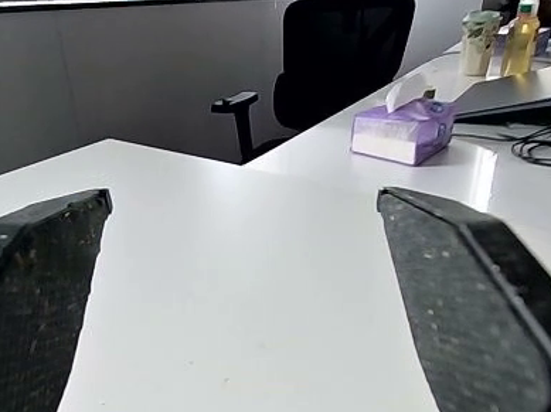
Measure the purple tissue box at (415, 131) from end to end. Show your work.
True span: about 13.0 cm
Opposite edges: (354, 119), (450, 138)
Span in the image = sqrt((450 - 354)^2 + (138 - 119)^2) = 98 px
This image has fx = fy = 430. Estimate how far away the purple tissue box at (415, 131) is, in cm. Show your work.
Depth = focal length * true span / span in the image = 430 * 13.0 / 98 = 57.0 cm
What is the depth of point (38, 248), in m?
0.07
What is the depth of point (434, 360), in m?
0.07
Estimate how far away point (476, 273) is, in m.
0.06
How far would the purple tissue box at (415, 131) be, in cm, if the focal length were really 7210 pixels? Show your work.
Depth = focal length * true span / span in the image = 7210 * 13.0 / 98 = 956.4 cm
